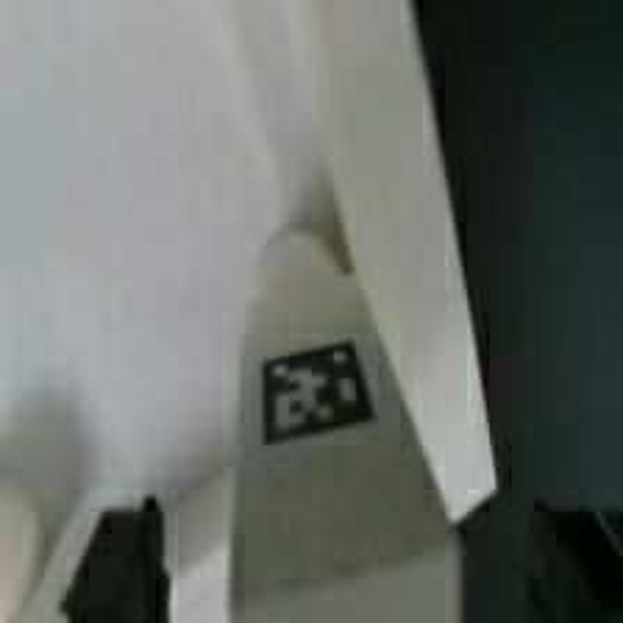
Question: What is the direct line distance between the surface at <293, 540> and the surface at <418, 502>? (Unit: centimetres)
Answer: About 2.0 centimetres apart.

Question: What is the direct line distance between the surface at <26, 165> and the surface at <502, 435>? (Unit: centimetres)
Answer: About 16.8 centimetres apart.

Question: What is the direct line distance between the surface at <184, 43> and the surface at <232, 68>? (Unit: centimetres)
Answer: About 1.4 centimetres apart.

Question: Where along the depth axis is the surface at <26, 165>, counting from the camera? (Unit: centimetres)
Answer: The depth is 13.0 centimetres.

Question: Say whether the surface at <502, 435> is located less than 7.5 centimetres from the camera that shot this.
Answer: No

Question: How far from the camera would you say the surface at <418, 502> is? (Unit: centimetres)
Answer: Close to 7.1 centimetres.

